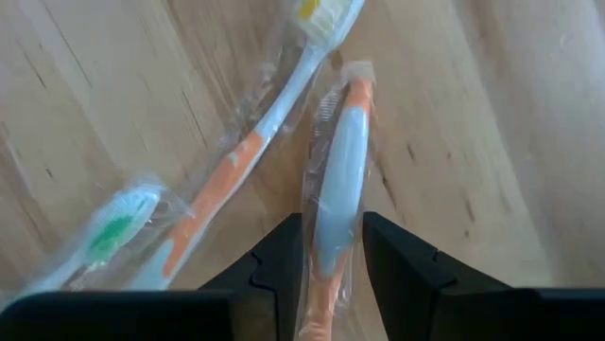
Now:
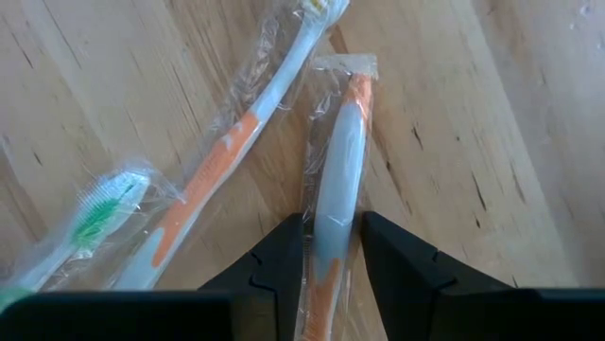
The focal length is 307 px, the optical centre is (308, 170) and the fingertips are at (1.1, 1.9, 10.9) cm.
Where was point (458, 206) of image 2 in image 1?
[448, 217]
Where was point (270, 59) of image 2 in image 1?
[274, 81]
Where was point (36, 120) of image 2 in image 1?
[50, 138]
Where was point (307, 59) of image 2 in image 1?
[310, 82]
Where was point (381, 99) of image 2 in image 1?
[377, 118]
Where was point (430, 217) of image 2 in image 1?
[422, 227]
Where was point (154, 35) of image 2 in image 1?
[164, 59]
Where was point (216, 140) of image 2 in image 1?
[222, 157]
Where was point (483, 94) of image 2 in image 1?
[472, 114]
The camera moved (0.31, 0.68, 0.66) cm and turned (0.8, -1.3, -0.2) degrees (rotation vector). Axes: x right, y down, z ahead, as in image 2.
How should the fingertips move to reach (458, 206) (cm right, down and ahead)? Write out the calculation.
Match in image 1: (448, 217)
Lens distortion: small
Corrected for the turn = (448, 217) rotated by (-0.8, 1.3, 0.2) degrees = (457, 222)
Shift in y = 222 - 206 = 16 px
Pixels from centre = 222 - 170 = 52 px
Depth = (focal length * move down - pixels from centre * move ahead) / shift = (307 * 0.68 - 52 * 0.66) / 16 = (208.76 - 34.32) / 16 = 174.44 / 16 = 10.9 cm
Right of the camera = (x - centre x) * depth / focal length = (458 - 308) * 10.9 / 307 = 5.3 cm
Down from the camera = (y - centre y) * depth / focal length = (206 - 170) * 10.9 / 307 = 1.3 cm
Offset = (right, down, depth) - fingertips = (5.3, 1.3, 10.9) - (1.1, 1.9, 10.9) = (4.2, -0.6, 0.0) cm
Between the fingers? maybe
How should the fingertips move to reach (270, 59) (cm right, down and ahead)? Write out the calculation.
Match in image 1: (274, 81)
Lens distortion: small
Corrected for the turn = (274, 81) rotated by (-0.8, 1.3, 0.2) degrees = (281, 86)
Shift in y = 86 - 59 = 27 px
Pixels from centre = 86 - 170 = -84 px
Depth = (focal length * move down - pixels from centre * move ahead) / shift = (307 * 0.68 - (-84) * 0.66) / 27 = (208.76 - (-55.44)) / 27 = 264.2 / 27 = 9.8 cm
Right of the camera = (x - centre x) * depth / focal length = (270 - 308) * 9.8 / 307 = -1.2 cm
Down from the camera = (y - centre y) * depth / focal length = (59 - 170) * 9.8 / 307 = -3.5 cm
Offset = (right, down, depth) - fingertips = (-1.2, -3.5, 9.8) - (1.1, 1.9, 10.9) = (-2.3, -5.4, -1.1) cm
Between the fingers? no
